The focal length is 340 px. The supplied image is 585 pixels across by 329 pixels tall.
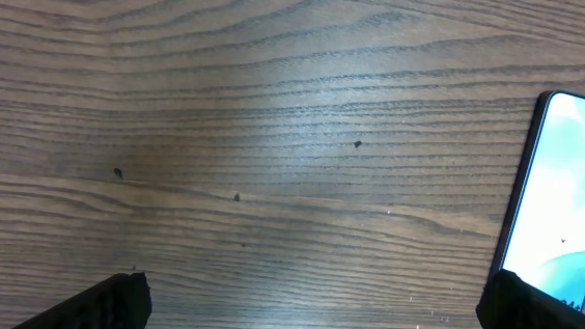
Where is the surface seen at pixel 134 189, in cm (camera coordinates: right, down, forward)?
(-9.1, 1.4, 19.7)

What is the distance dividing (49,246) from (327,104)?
18.1 cm

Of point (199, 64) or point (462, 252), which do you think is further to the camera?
point (462, 252)

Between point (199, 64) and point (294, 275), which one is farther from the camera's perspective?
point (294, 275)

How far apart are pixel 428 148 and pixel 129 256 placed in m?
0.20

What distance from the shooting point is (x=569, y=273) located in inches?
8.96

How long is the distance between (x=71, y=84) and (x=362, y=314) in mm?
224

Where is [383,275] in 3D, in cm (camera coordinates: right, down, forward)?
(6.1, 7.4, 22.1)

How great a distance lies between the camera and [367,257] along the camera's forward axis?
0.715ft

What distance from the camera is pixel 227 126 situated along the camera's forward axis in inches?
7.83

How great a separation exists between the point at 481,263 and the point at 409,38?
16.0 cm

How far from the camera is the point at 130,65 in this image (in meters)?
0.19

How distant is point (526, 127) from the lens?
0.22 meters

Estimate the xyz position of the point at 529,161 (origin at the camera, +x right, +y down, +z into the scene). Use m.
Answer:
(0.157, -0.002, 0.217)

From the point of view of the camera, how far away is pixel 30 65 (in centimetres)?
18.4

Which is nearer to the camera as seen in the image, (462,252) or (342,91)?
(342,91)

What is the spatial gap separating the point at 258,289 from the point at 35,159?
147mm

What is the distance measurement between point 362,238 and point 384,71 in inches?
4.16

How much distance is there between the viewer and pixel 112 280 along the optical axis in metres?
0.08

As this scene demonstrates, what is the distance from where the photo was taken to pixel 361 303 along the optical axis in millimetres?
221

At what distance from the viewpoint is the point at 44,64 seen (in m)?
0.18
